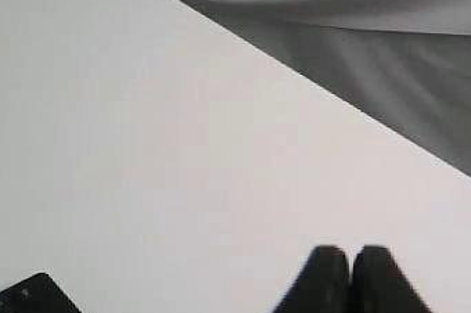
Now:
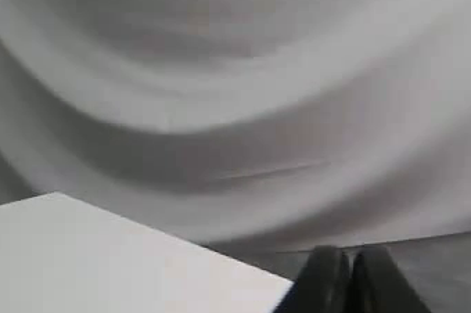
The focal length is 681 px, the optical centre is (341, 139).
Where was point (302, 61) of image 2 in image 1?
out of view
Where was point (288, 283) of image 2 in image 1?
[308, 87]
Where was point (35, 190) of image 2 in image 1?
out of view
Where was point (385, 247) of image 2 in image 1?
[422, 37]
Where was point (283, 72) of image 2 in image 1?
out of view
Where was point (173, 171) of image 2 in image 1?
out of view
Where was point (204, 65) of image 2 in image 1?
out of view
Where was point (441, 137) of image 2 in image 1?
out of view
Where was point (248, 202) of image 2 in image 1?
out of view
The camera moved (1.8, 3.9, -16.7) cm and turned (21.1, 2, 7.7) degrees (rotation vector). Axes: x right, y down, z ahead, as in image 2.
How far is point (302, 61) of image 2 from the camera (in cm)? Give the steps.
In image 1: out of view, so can't triangulate
Depth by eye ≈ 139.8 cm
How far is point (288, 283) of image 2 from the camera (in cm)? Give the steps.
In image 1: (308, 87)
Lens distortion: small
Corrected for the turn = (308, 87) rotated by (-21.1, -2, -7.7) degrees = (293, 350)
Parallax in y = 350 - 283 = 67 px
Pixels from centre = 350 - 139 = 211 px
Depth = (focal length · move down - pixels from centre · move ahead) / parallax = (681 · 3.9 - 211 · (-16.7)) / 67 = (2655.9 - (-3523.7)) / 67 = 6179.6 / 67 = 92.2 cm
